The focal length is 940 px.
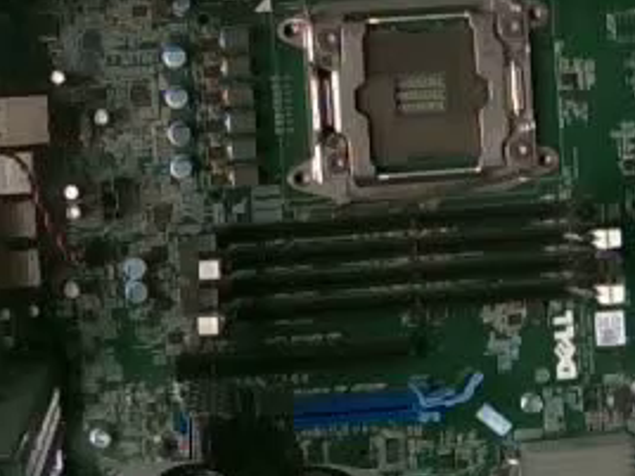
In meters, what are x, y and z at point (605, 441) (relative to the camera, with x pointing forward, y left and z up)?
(0.385, -0.107, -0.076)

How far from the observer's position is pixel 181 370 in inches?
14.02

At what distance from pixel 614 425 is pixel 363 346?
0.338ft

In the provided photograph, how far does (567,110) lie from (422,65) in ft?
0.19

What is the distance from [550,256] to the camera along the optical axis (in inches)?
14.69

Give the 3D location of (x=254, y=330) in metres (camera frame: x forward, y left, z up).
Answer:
(0.362, 0.025, -0.035)

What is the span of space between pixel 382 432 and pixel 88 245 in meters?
0.13

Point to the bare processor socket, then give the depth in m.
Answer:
[415,98], 0.358 m

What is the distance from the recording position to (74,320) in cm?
35.0

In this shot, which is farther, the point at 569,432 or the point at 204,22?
the point at 569,432

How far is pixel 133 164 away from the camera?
0.35 metres

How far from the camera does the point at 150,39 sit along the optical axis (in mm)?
342

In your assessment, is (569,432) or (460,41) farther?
(569,432)

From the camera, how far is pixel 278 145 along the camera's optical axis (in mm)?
355

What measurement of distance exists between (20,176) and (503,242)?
182mm

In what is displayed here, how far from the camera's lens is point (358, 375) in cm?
37.1

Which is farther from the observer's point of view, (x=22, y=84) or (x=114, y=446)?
(x=114, y=446)

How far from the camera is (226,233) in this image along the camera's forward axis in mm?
353
